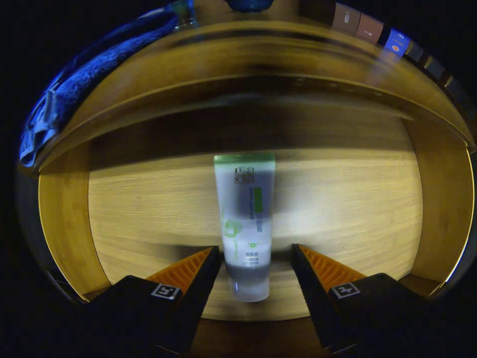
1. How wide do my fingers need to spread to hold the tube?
38 mm
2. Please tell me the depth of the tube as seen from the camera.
113 mm
